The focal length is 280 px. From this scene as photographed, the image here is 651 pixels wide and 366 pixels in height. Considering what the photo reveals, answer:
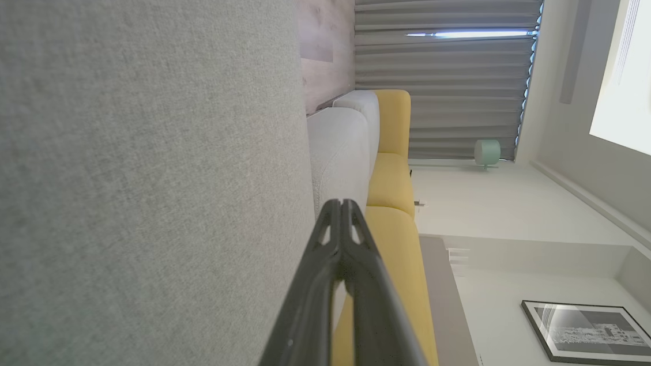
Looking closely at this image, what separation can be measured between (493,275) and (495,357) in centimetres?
67.3

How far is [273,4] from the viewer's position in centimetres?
25.4

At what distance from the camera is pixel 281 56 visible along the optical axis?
10.69 inches

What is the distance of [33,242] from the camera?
0.088m

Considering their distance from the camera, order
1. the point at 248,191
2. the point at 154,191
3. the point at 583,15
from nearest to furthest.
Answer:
the point at 154,191 → the point at 248,191 → the point at 583,15

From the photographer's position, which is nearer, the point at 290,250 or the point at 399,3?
the point at 290,250

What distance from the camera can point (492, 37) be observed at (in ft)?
9.865

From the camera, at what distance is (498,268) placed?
76.12 inches

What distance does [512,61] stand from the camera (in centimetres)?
304.5

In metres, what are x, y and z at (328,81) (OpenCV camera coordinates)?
(0.026, -0.741, 2.062)

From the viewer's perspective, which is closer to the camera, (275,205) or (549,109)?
(275,205)

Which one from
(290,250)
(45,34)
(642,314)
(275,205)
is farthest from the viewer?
(642,314)

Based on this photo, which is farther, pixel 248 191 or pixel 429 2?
pixel 429 2

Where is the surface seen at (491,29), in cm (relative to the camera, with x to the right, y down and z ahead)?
(182.4, -169.9, 297.8)

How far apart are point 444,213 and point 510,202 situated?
26.28 inches

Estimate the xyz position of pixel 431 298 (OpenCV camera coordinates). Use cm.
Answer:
(54.1, 59.5, 141.0)

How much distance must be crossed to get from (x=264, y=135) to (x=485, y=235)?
208.1 centimetres

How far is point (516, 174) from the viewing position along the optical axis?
118.47 inches

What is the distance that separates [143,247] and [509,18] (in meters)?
3.916

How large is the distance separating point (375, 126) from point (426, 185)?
1.133 metres

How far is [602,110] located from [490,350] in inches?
94.73

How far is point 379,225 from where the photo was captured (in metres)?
1.538

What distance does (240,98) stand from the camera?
19.5 cm
